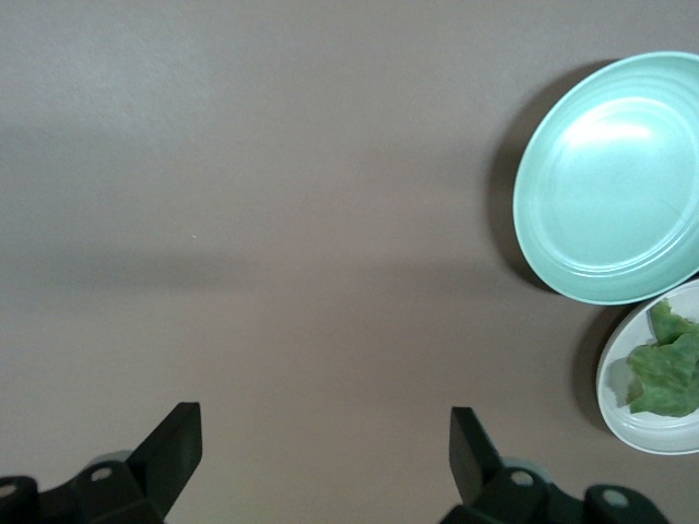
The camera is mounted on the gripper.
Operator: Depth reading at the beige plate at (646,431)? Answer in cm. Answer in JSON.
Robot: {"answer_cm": 42.9}
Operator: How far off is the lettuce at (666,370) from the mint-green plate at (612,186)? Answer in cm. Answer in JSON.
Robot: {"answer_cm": 19.2}
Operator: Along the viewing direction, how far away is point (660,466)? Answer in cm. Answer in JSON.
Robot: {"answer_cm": 46.6}
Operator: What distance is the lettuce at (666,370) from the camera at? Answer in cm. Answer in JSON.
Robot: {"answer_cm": 40.0}
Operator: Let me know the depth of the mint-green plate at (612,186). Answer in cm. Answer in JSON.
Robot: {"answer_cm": 35.1}
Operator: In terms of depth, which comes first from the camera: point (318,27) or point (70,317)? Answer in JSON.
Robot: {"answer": "point (318,27)"}
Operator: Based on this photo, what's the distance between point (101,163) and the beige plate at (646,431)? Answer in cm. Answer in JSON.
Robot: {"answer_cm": 56.6}
